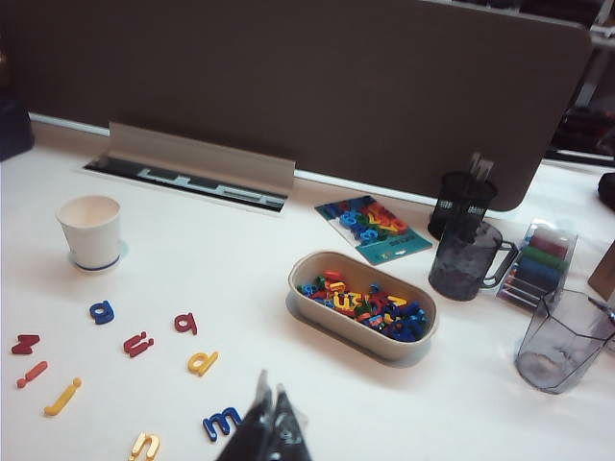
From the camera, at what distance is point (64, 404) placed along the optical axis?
42.4 centimetres

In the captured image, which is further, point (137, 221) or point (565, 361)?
point (137, 221)

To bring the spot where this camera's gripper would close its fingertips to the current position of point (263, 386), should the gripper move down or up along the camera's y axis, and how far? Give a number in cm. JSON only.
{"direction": "down", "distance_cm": 13.2}

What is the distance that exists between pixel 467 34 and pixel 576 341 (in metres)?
0.460

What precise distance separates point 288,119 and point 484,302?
45.4 centimetres

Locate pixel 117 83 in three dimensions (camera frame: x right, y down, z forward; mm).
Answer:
(-368, -275, 828)

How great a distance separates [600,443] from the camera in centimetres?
46.5

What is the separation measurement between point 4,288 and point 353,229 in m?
0.494

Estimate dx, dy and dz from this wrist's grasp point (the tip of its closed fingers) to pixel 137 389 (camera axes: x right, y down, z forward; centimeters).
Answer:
(-17.1, 12.7, 35.5)

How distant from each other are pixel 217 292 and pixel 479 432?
0.349 m

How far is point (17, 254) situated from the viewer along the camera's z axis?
0.591 meters

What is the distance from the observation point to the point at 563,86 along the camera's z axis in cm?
67.5

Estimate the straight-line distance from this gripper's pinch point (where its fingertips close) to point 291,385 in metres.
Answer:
0.404

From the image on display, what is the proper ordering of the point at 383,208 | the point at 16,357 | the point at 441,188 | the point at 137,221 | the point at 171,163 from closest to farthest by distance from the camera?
the point at 16,357 → the point at 137,221 → the point at 441,188 → the point at 383,208 → the point at 171,163

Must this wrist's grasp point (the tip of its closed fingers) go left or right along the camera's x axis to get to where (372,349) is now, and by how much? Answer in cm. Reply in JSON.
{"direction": "right", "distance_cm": 7.9}

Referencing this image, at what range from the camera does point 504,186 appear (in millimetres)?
788

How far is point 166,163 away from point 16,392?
508 millimetres

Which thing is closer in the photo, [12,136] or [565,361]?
[565,361]

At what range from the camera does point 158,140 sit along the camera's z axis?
83.7cm

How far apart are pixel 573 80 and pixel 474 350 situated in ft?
1.444

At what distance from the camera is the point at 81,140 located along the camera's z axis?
34.83 inches

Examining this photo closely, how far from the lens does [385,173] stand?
82.1cm

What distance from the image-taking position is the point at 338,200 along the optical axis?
0.822 m

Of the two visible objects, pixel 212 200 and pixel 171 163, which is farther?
pixel 171 163

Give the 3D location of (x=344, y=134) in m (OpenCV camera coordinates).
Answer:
(0.057, -0.171, 0.794)

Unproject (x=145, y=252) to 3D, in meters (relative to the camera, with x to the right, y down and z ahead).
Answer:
(-0.240, 0.033, 0.628)

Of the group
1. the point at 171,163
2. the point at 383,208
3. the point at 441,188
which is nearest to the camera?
the point at 441,188
